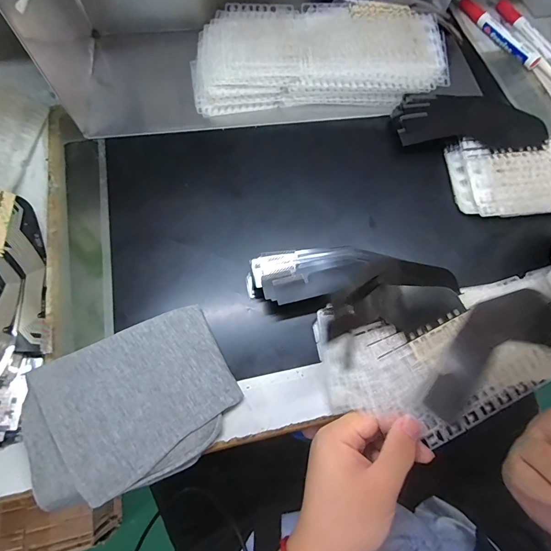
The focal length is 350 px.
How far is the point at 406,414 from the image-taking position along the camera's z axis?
26.9cm

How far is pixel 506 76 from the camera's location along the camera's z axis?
443mm

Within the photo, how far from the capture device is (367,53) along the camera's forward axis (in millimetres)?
385

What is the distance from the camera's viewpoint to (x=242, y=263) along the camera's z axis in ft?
1.077

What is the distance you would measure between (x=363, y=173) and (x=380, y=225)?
67 millimetres

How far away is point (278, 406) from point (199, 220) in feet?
0.618

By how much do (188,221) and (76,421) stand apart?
194 millimetres

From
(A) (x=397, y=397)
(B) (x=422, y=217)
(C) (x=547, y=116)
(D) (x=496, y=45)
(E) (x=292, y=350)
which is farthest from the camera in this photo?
(D) (x=496, y=45)

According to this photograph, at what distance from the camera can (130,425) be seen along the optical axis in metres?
0.273

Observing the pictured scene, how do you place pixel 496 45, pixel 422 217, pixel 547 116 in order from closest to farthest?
pixel 422 217 < pixel 547 116 < pixel 496 45

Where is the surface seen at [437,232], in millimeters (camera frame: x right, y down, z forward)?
(166, -44, 354)

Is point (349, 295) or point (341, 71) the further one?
point (341, 71)

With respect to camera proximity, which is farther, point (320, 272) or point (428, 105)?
point (428, 105)

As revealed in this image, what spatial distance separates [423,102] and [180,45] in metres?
0.366

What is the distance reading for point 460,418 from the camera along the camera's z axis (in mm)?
270

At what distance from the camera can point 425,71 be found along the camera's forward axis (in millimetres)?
384

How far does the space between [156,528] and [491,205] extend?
595 mm

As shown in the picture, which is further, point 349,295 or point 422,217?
point 422,217

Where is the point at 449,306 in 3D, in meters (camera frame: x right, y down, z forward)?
(0.147, 0.026, 0.293)

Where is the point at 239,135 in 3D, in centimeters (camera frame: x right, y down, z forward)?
(-4.0, -15.7, 38.5)

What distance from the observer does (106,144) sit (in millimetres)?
374

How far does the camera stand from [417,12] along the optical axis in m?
0.406

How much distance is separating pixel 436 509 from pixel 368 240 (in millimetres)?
339
